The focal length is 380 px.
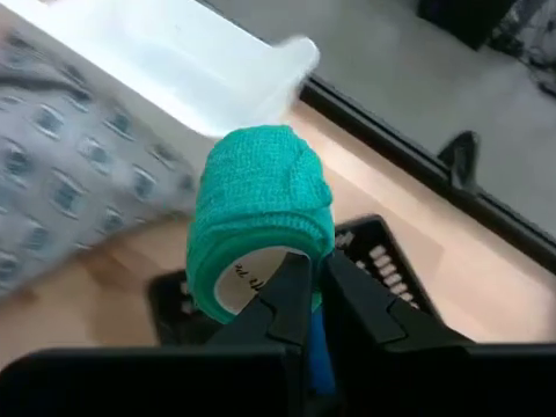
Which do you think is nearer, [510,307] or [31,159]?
[31,159]

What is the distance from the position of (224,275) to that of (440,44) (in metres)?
2.471

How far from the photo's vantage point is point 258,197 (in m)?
0.106

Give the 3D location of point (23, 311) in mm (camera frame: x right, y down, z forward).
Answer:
(-148, 60, 221)

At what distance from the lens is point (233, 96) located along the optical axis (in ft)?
1.126

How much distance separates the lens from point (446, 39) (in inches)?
87.02

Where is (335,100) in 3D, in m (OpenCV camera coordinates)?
(0.056, -0.105, 0.363)

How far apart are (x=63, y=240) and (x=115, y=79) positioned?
3.87 inches

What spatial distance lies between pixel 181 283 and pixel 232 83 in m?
0.206

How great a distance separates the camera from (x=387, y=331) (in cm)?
6.1

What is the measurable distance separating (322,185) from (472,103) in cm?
214.4

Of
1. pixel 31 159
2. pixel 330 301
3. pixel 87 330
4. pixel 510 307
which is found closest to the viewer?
pixel 330 301

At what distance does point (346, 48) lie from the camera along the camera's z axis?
1.911 m

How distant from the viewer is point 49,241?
208mm

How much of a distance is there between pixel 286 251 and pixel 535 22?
307.1cm

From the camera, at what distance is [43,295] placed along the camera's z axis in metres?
0.228

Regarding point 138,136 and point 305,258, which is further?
point 138,136

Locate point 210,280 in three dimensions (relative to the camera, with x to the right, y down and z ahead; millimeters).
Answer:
(-20, 21, 111)

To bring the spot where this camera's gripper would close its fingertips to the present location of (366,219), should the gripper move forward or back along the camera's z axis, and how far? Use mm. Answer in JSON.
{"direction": "forward", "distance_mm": 143}

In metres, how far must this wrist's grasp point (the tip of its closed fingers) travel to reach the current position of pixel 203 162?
0.154

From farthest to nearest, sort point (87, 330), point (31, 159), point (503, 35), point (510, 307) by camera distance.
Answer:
point (503, 35) > point (510, 307) > point (87, 330) > point (31, 159)

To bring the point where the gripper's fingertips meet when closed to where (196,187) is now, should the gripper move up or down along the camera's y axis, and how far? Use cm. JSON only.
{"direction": "up", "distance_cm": 3.2}

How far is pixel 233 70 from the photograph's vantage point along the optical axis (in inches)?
13.25

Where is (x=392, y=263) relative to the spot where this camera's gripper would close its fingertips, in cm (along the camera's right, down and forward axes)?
(6.3, 1.9, 14.2)

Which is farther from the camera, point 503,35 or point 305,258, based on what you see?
point 503,35

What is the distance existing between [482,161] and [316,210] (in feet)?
6.136

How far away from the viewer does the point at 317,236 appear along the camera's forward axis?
0.104 meters
